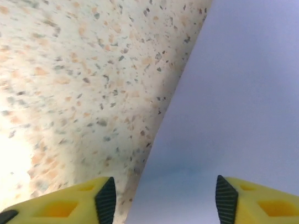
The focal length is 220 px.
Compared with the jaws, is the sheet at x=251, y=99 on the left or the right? right
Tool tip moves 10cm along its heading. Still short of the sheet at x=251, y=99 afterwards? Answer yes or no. no
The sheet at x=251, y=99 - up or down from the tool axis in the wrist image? up
